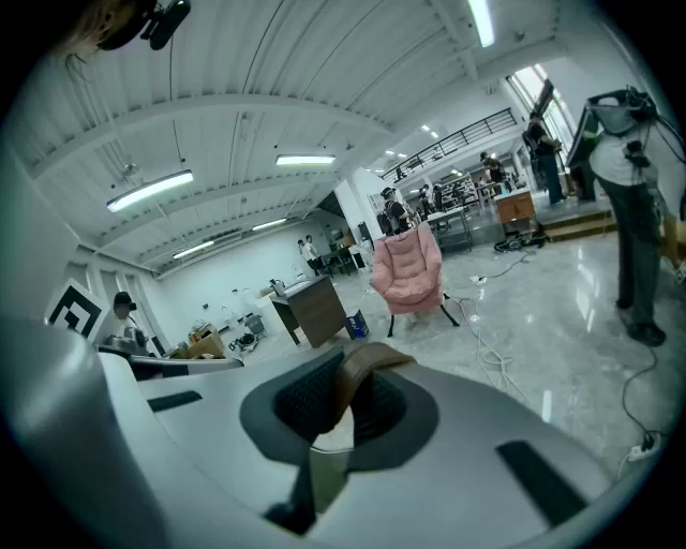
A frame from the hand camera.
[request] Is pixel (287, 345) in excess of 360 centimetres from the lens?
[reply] No
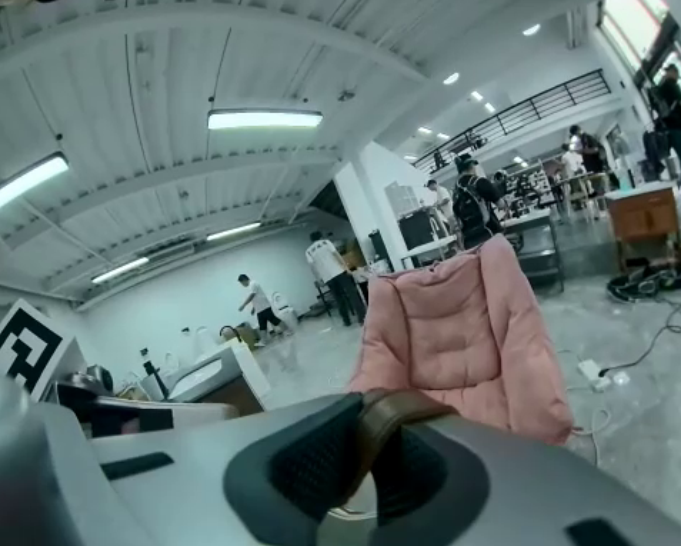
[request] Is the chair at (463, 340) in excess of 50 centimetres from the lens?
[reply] Yes
